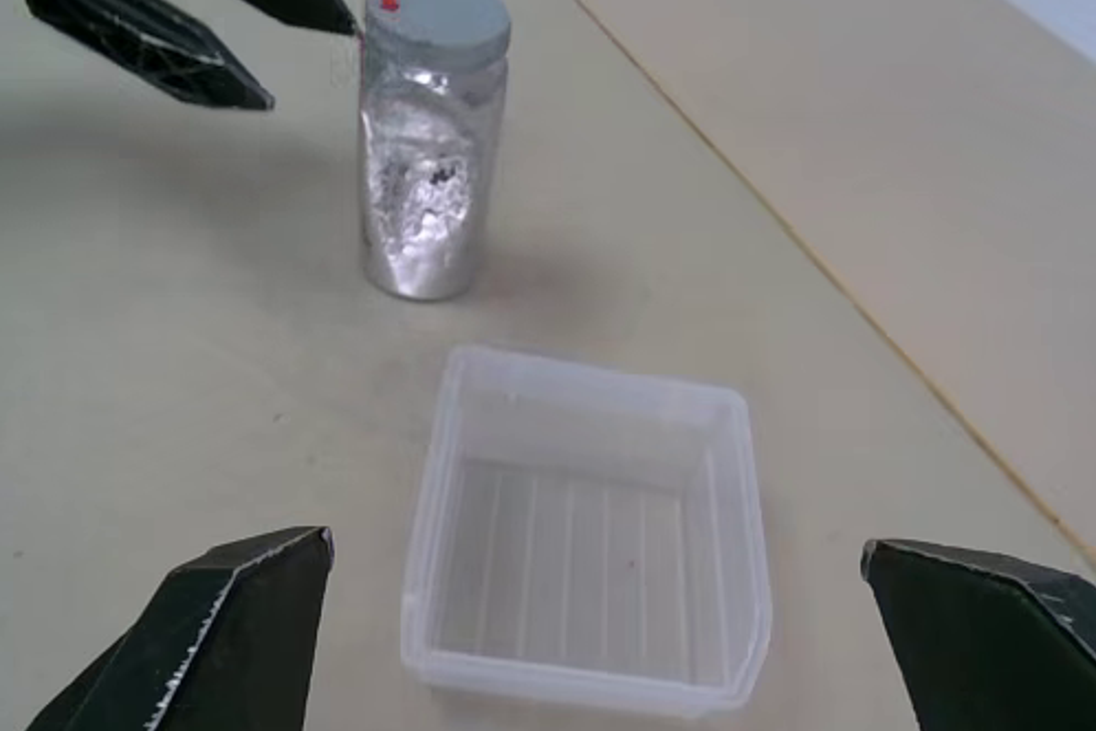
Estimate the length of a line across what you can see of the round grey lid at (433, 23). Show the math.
Physical size ≈ 4.8 cm
Edges: (366, 23), (509, 23)
Size in pixels = 509 - 366 = 143 px
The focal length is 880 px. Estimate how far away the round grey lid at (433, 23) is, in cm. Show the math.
Depth = focal length · physical size / size in pixels = 880 · 4.8 / 143 = 29.5 cm
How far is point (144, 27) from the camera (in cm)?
32.7
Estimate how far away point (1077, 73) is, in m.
0.643
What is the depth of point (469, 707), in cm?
25.4
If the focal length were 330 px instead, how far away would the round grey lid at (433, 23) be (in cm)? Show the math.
Depth = focal length · physical size / size in pixels = 330 · 4.8 / 143 = 11.1 cm
